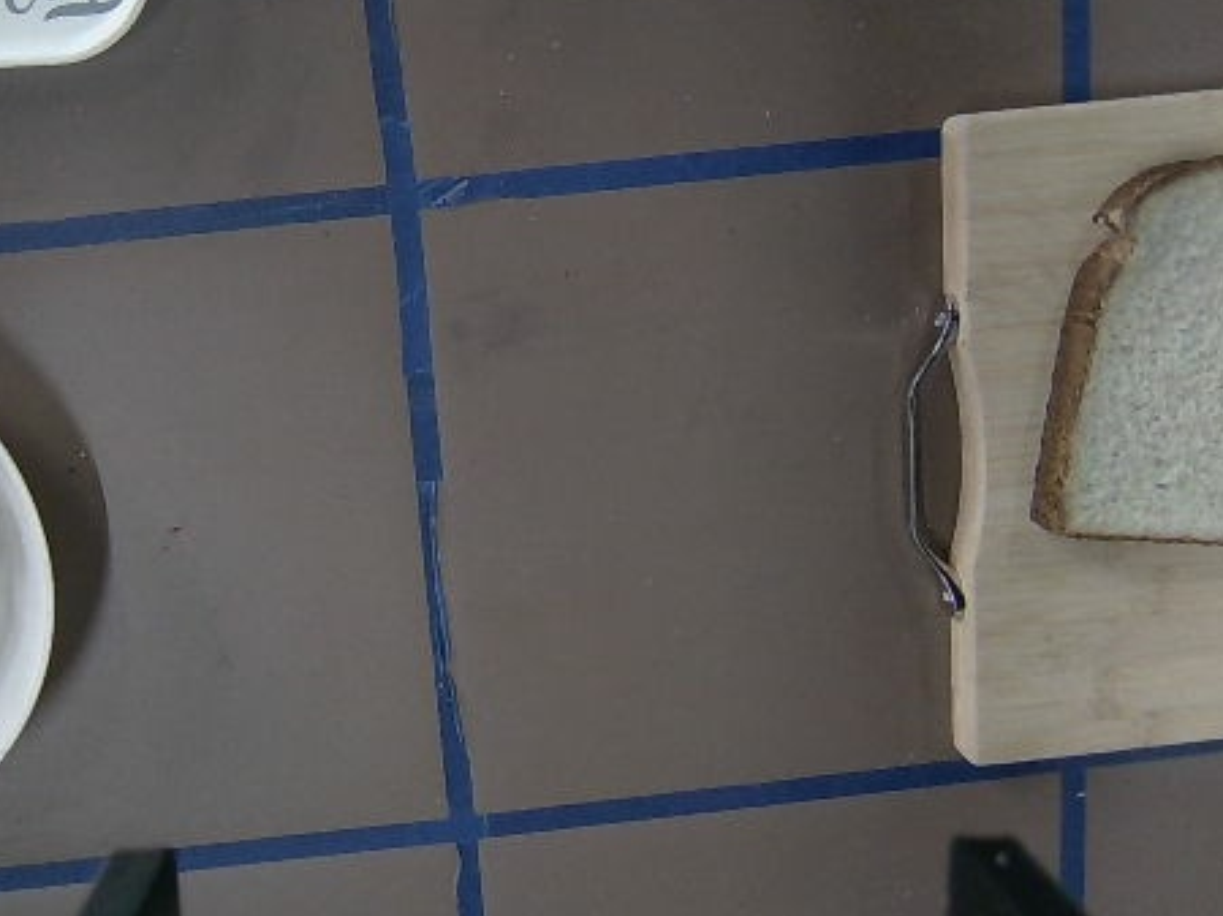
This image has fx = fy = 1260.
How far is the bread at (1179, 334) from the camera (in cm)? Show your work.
Physical size ≈ 13.1 cm
Edge pixels: (1179, 164), (1179, 539)
Apparent size = 539 - 164 = 375 px
Depth = focal length · physical size / apparent size = 1260 · 13.1 / 375 = 44.0 cm
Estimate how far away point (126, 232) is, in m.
0.436
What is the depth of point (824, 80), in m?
0.436
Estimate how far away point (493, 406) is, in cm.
45.3
